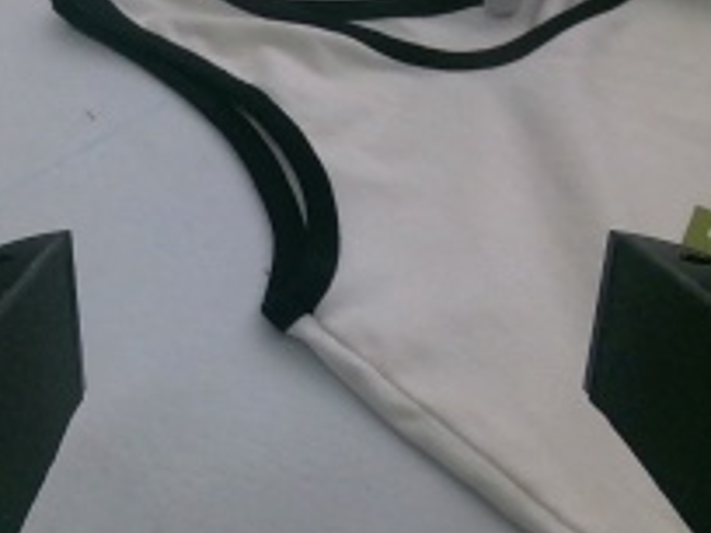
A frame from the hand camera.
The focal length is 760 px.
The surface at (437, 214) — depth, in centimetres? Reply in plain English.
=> That's 22.8 cm.
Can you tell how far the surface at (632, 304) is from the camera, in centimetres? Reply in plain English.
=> The depth is 10.7 cm.
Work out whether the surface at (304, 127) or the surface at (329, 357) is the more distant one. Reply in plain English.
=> Farther: the surface at (304, 127)
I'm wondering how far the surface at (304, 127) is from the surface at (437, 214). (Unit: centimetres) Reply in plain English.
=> Looks like 5.4 cm.
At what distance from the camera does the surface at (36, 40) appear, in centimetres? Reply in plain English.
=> Maybe 26.6 cm.
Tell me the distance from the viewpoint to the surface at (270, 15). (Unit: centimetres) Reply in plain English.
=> Depth: 27.9 cm.
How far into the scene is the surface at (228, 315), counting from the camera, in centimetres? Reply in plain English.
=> 20.1 cm or so.
